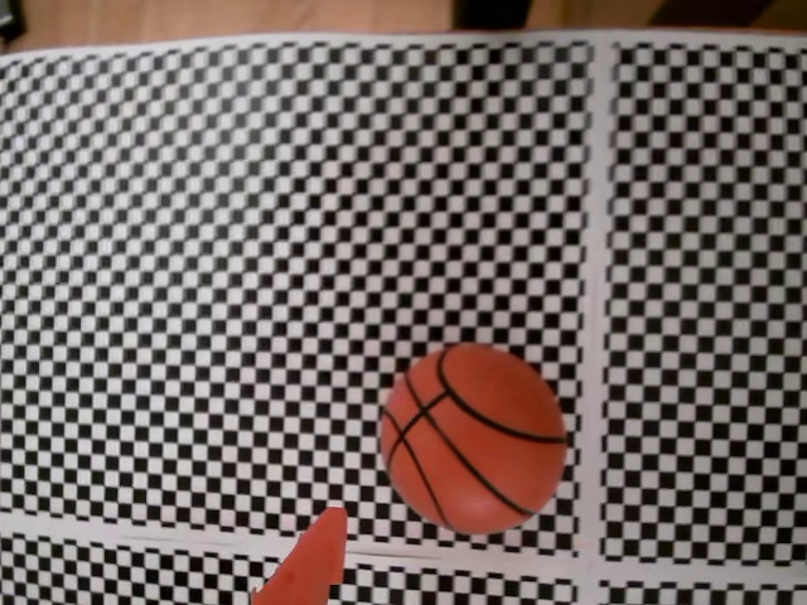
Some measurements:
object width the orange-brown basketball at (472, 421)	5.4 cm.
